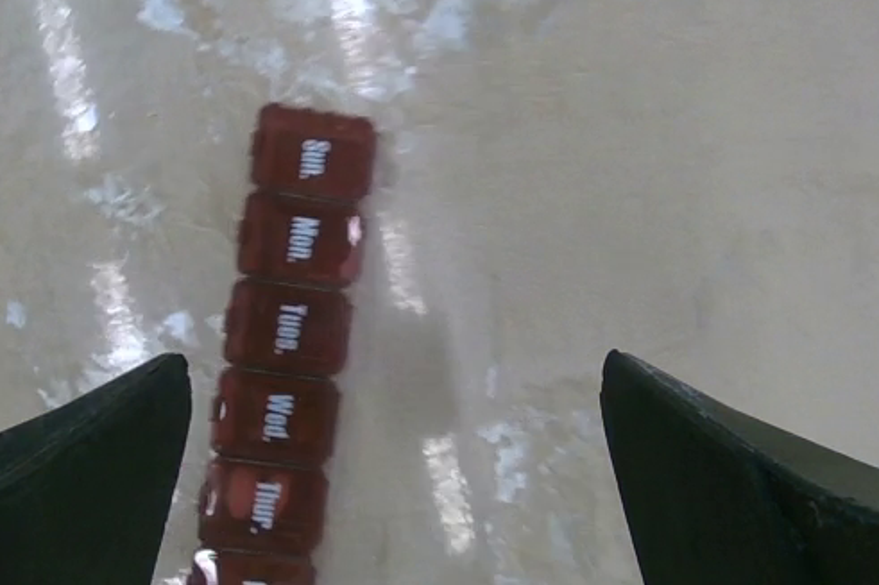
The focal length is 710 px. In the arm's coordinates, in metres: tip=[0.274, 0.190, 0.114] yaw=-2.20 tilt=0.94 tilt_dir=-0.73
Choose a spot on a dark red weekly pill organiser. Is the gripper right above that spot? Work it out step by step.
Dark red weekly pill organiser: pixel (312, 158)
Going straight down, the gripper lands at: (356, 350)
Gap right in the image ≈ -0.017 m
Gap up in the image ≈ 0.062 m
Image right, in the arm's axes = (cos(yaw), sin(yaw)) = (cos(-2.20), sin(-2.20)) = (-0.589, -0.808)
Image up, in the arm's axes = (-sin(yaw), cos(yaw)) = (0.808, -0.589)
Move = gap right × image right + gap up × image up = -0.017 × (-0.589, -0.808) + 0.062 × (0.808, -0.589) = (0.060, -0.023) m
New position = tip + move = (0.274, 0.190) + (0.060, -0.023) = (0.334, 0.167) m
Length of the move = √(0.060² + (-0.023)²) = 0.064 m
Lined up (within 0.02 m)? 0.064 ≥ 0.02, so no
